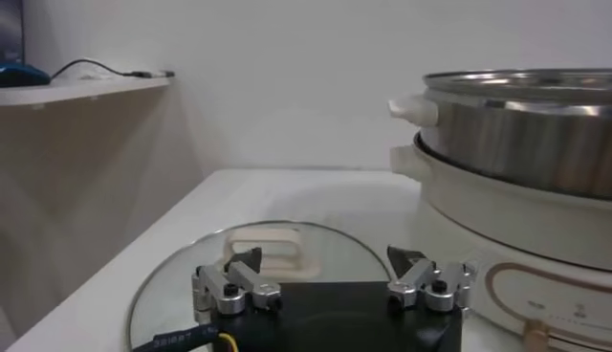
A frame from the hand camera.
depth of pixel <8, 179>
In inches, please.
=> The depth is 32.3 in.
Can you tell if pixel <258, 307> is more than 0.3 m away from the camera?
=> nope
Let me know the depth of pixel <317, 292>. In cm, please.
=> About 16.3 cm.
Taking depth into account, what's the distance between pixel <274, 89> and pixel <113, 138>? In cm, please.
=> It's about 41.7 cm.
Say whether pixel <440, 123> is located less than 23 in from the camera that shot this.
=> yep
